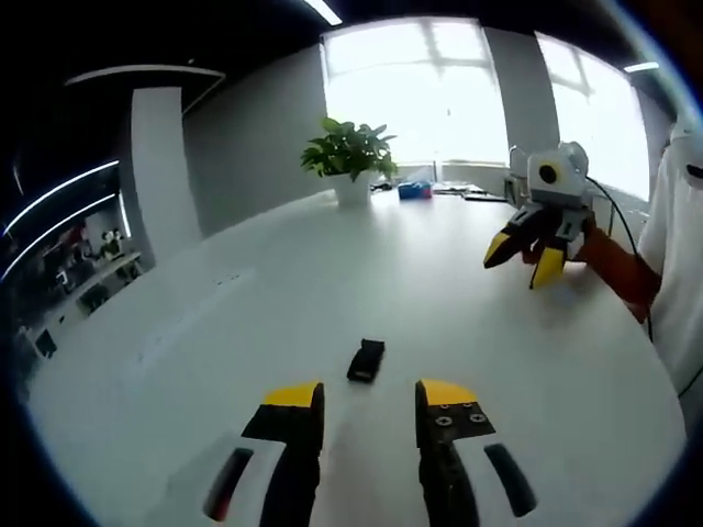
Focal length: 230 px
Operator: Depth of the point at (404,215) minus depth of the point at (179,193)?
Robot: Approx. -125.8 centimetres
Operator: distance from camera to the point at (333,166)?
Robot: Approx. 73.1 centimetres
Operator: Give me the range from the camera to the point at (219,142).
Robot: Approx. 188.2 centimetres
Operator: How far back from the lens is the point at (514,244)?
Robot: Approx. 22.0 centimetres
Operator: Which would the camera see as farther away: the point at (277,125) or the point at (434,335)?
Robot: The point at (277,125)
